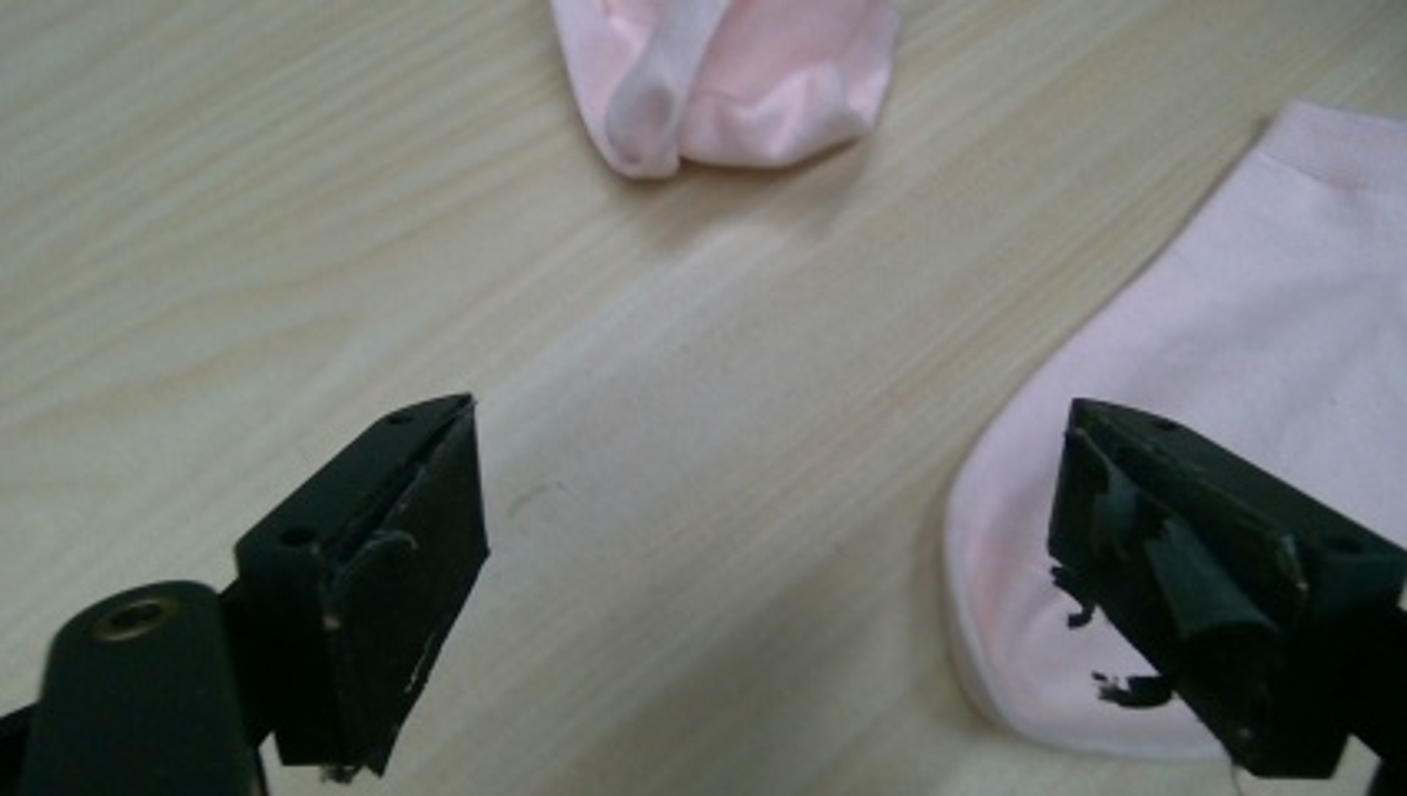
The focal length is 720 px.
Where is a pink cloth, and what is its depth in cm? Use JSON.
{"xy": [715, 81], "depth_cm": 16.8}
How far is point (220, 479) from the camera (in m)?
0.146
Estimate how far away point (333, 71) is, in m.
0.191
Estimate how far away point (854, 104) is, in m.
0.182
